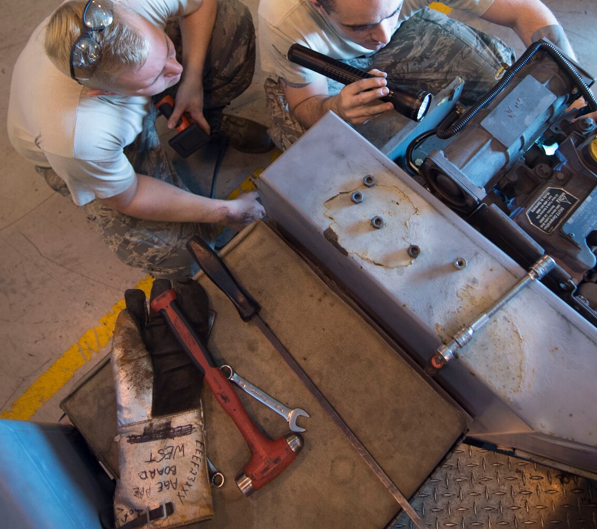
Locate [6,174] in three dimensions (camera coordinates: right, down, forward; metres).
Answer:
(-1.24, -0.40, 2.69)

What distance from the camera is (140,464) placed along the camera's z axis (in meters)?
1.22

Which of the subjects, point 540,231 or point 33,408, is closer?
point 540,231

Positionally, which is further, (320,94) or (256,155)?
(256,155)

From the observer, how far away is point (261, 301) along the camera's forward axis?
1.31 metres

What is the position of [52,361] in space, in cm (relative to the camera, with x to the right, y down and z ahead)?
(-90, 35, 242)

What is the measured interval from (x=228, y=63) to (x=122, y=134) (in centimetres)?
60

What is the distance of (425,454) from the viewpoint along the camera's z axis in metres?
1.16

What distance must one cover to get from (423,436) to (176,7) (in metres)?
1.56

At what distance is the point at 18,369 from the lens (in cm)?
243

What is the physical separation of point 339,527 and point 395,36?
1.45 metres

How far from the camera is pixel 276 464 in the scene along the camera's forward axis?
1190mm

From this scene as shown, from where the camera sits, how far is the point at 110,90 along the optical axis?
5.39ft

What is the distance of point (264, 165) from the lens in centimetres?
255

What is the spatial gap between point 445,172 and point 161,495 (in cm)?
79

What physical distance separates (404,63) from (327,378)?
3.65 feet

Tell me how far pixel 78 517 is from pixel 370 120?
3.16 feet

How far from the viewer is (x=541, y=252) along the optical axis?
42.5 inches

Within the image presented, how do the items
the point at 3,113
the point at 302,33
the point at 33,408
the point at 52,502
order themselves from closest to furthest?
the point at 52,502, the point at 302,33, the point at 33,408, the point at 3,113

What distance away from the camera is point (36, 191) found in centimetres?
265

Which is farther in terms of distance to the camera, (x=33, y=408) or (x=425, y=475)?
(x=33, y=408)

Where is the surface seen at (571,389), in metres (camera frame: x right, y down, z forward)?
(0.43, 0.20, 0.95)

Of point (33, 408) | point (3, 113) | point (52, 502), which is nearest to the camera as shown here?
point (52, 502)
